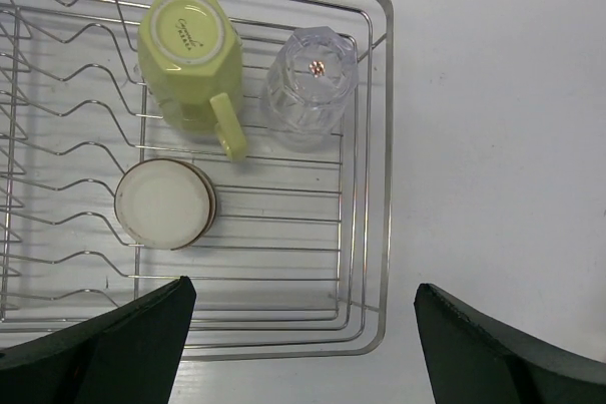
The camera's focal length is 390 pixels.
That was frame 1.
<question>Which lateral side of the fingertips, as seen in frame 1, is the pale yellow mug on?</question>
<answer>Left.</answer>
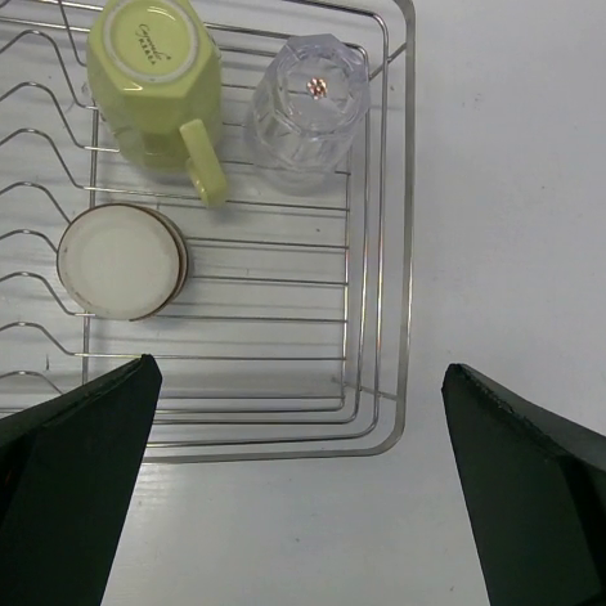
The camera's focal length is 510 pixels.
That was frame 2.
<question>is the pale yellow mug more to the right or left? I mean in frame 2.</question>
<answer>Left.</answer>
